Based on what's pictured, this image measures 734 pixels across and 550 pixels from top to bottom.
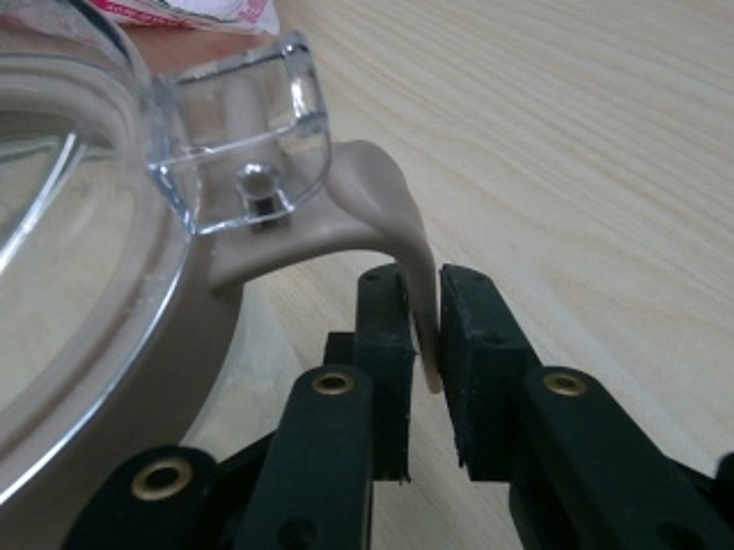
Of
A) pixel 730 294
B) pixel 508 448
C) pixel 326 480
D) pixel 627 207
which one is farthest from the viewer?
pixel 627 207

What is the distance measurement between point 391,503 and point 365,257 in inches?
3.02

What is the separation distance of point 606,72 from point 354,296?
0.154 metres

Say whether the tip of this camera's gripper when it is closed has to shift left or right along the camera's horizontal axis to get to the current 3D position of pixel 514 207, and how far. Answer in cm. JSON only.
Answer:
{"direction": "right", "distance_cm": 4.1}

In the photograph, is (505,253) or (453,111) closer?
(505,253)

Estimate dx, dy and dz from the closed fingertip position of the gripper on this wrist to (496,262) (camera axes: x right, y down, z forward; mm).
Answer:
(31, -11, 50)

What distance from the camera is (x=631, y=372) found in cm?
13.7

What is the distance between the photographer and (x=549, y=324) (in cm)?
14.8

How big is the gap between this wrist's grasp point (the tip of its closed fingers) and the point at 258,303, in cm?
6.7

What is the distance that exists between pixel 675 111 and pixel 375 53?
132 millimetres

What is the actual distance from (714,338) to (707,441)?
0.104 feet

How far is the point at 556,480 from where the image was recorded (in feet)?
0.183

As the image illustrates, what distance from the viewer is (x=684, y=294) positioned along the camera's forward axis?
0.491 feet

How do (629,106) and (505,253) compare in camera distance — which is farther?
(629,106)

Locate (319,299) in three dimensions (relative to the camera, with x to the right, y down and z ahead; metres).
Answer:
(-0.015, 0.008, 0.159)

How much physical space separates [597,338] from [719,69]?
0.492ft

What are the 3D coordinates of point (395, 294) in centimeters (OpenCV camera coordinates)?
(0.5, 0.4, 9.3)

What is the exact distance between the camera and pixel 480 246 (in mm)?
166

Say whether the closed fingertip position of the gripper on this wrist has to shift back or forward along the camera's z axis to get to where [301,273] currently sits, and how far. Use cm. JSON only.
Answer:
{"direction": "forward", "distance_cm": 5.4}

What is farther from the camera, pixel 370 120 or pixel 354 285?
pixel 370 120

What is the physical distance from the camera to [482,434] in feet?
0.245

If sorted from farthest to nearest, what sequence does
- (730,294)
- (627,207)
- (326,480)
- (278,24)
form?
1. (278,24)
2. (627,207)
3. (730,294)
4. (326,480)

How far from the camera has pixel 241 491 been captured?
0.201 feet

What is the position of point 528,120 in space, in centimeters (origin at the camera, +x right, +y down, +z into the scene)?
(6.5, -6.3, 20.0)

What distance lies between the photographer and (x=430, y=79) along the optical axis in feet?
0.722

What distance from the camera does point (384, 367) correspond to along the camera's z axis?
2.97 inches

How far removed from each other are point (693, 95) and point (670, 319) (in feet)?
0.369
